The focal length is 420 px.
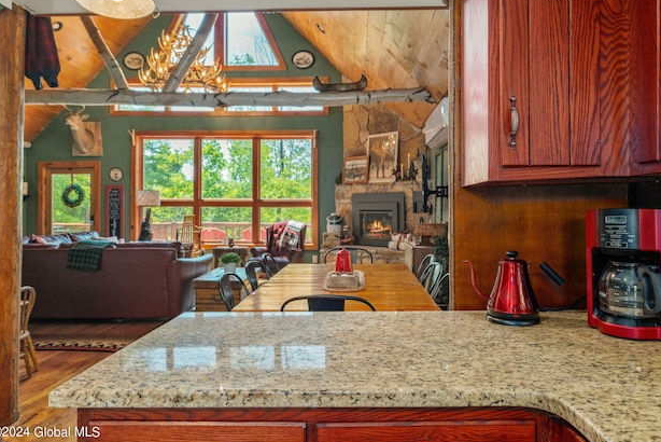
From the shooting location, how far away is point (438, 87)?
458 cm

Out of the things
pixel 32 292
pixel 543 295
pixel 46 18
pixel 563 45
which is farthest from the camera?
pixel 32 292

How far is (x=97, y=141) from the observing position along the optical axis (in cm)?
782

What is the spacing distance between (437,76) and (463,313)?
3565mm

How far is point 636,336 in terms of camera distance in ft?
3.32

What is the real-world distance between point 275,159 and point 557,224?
6946 mm

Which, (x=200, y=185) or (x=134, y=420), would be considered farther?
(x=200, y=185)

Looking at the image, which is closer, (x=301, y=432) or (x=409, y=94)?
(x=301, y=432)

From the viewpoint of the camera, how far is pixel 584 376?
2.62ft

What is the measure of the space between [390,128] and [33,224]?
22.4 feet

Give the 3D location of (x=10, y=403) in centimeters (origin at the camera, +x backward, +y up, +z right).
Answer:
(-218, -95, -166)

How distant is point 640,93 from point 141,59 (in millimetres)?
8536

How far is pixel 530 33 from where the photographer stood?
3.50ft

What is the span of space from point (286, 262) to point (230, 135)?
306cm

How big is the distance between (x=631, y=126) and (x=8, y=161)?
8.76ft

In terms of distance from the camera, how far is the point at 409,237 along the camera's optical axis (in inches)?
230

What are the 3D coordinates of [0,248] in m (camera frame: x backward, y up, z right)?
(-2.15, -0.14, -1.68)

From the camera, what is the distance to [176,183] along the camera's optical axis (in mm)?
7980

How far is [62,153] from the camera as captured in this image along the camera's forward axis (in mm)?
7918

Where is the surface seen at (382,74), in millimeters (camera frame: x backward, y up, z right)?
(-5708, 1990, 715)

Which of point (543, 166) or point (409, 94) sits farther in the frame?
point (409, 94)

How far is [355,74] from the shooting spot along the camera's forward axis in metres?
7.04

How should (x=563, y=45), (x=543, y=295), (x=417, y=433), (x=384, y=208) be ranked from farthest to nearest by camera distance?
(x=384, y=208)
(x=543, y=295)
(x=563, y=45)
(x=417, y=433)
